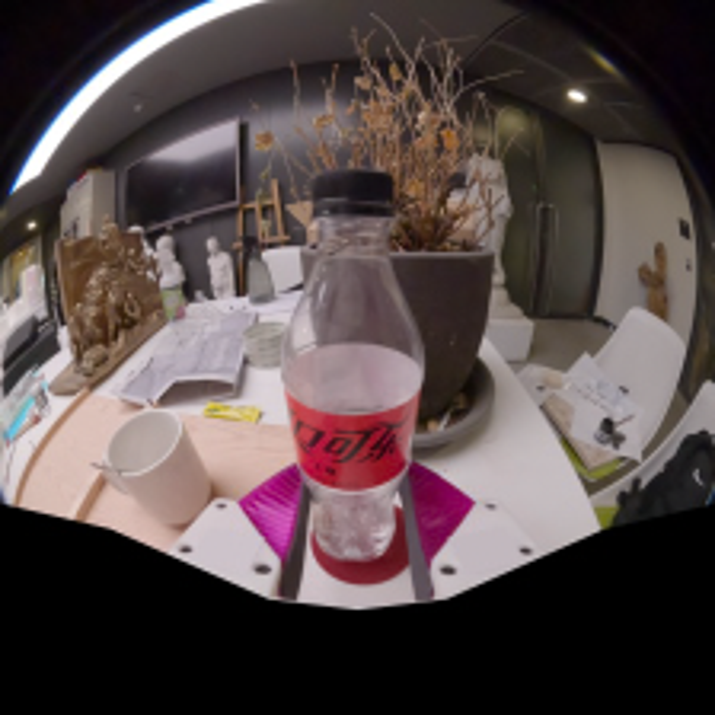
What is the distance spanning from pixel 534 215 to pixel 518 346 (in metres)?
1.60

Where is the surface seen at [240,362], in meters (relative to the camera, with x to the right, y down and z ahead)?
(-0.197, 0.010, 0.436)

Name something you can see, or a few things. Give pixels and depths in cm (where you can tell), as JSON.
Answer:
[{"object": "yellow marker", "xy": [231, 413], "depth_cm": 34.7}, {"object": "white cup", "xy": [148, 467]}, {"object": "beige table", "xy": [71, 448]}, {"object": "clear plastic bottle", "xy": [352, 368]}]

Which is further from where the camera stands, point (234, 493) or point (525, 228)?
point (525, 228)

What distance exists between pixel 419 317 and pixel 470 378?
0.610ft

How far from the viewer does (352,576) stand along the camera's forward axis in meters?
0.17

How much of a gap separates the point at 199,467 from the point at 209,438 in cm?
10.7

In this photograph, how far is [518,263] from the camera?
2.46 metres

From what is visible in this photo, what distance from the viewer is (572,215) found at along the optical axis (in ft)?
6.91

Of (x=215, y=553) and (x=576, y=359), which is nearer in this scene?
(x=215, y=553)

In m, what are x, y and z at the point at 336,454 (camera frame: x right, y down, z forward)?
(-0.008, 0.037, 0.099)

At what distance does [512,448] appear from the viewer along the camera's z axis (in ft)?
0.91

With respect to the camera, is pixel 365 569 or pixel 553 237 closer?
pixel 365 569

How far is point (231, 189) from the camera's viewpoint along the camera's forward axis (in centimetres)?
187.2

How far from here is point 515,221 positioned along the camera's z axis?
2.26m

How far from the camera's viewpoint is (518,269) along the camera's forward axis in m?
2.49

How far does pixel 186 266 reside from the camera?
2.25 metres

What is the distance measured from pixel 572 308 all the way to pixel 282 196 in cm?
340.9
